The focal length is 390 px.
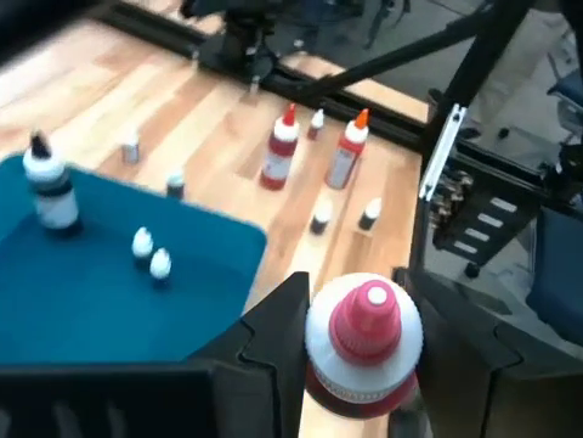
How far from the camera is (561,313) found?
3.101 feet

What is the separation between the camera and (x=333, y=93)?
27.24 inches

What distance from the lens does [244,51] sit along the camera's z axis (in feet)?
2.160

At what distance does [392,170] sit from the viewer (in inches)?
24.86

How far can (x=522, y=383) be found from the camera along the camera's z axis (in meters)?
0.049

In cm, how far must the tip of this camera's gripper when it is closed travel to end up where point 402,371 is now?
2.9

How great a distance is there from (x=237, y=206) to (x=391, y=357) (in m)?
0.435

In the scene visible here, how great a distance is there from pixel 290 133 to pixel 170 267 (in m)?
0.205

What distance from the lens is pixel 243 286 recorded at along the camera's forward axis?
1.408 feet

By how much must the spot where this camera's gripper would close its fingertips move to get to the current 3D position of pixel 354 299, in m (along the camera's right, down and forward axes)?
(-0.007, -0.004, -0.029)

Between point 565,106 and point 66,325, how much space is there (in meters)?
2.637

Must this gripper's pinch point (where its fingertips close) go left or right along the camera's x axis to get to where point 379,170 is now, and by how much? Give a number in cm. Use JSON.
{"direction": "right", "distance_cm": 12.2}

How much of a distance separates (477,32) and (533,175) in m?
0.302

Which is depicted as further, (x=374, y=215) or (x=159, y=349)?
(x=374, y=215)

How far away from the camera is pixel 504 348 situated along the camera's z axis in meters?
0.060

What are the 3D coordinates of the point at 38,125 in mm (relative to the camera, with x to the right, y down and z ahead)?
(-315, -116, 519)

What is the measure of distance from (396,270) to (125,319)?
0.313 metres

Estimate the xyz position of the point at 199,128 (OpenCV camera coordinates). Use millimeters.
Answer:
(-132, -132, 589)

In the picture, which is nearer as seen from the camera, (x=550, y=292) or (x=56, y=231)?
(x=56, y=231)

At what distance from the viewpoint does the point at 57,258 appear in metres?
0.409

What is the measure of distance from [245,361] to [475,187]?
709 millimetres

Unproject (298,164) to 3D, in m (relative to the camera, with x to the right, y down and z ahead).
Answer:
(0.011, -0.080, 0.586)

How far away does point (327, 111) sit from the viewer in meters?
0.685

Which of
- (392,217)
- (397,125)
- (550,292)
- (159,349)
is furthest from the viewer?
(550,292)

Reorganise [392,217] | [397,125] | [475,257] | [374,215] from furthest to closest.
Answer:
[475,257] > [397,125] > [392,217] > [374,215]

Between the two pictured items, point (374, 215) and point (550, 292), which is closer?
point (374, 215)

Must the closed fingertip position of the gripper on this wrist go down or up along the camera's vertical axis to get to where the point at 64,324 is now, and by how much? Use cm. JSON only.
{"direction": "down", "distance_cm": 7.4}
